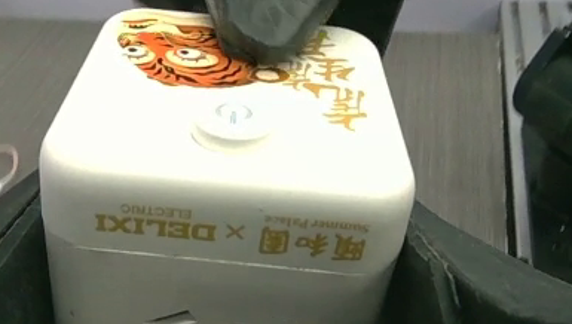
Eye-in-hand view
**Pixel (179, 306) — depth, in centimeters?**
10.0

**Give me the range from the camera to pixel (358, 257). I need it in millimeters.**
95

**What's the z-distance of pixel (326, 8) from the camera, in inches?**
4.6

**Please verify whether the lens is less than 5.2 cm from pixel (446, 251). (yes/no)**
no

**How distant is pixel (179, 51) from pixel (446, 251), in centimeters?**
5.6

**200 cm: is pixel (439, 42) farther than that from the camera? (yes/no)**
no

